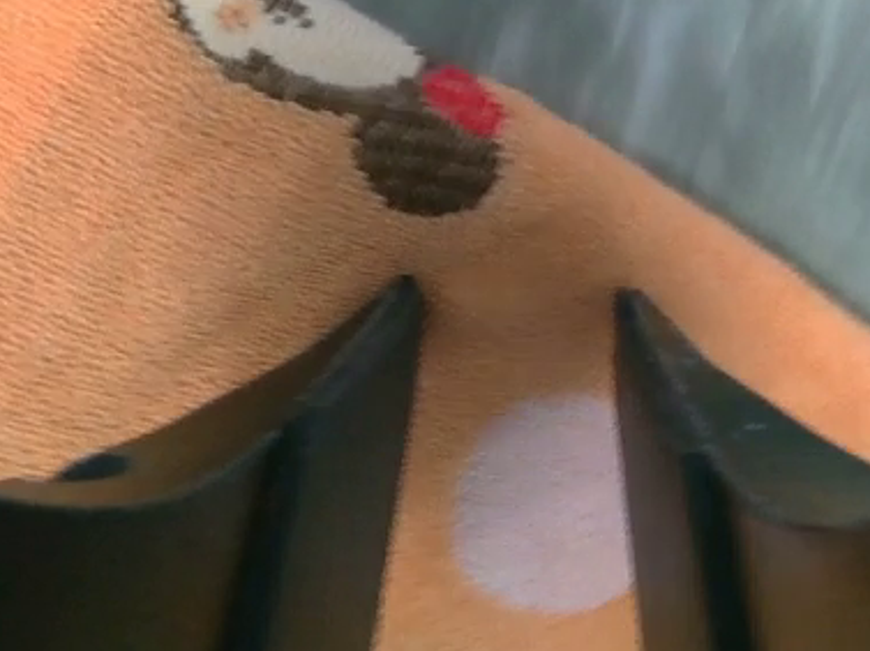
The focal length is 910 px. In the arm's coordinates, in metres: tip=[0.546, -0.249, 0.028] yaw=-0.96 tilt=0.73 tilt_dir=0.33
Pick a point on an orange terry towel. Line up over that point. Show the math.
Orange terry towel: at (123, 160)
Spot straight below the gripper: (512, 307)
Gap right in the image ≈ -0.057 m
Gap up in the image ≈ 0.027 m
Image right, in the arm's axes = (cos(yaw), sin(yaw)) = (cos(-0.96), sin(-0.96)) = (0.574, -0.819)
Image up, in the arm's axes = (-sin(yaw), cos(yaw)) = (0.819, 0.574)
Move = gap right × image right + gap up × image up = -0.057 × (0.574, -0.819) + 0.027 × (0.819, 0.574) = (-0.011, 0.062) m
Target = tip + move = (0.546, -0.249) + (-0.011, 0.062) = (0.535, -0.187) m
Length of the move = √((-0.011)² + 0.062²) = 0.063 m
Lined up before moving (within 0.02 m)? 0.063 ≥ 0.02, so no
